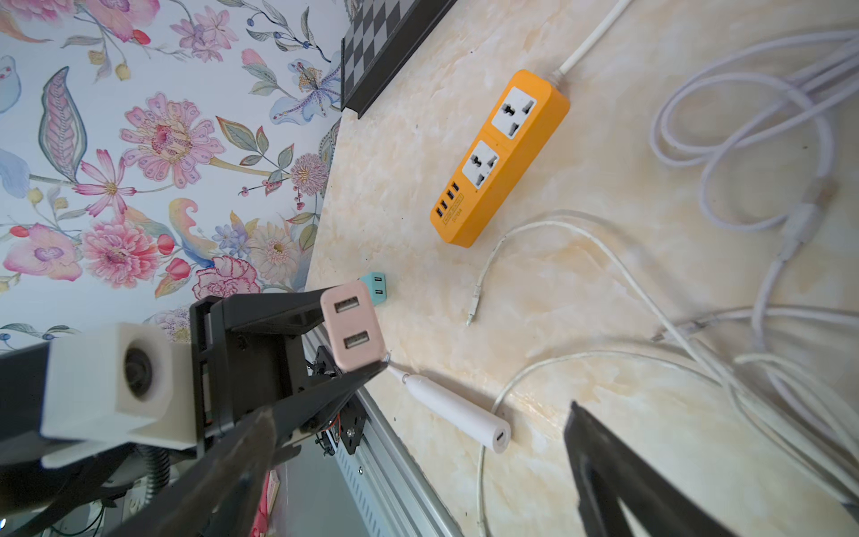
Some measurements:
Should the hand be moved left or right to match up with the pink adapter @ (352,326)?
left

how far forward along the gripper's axis is the pink adapter @ (352,326) relative to the finger tips
around 0.056 meters

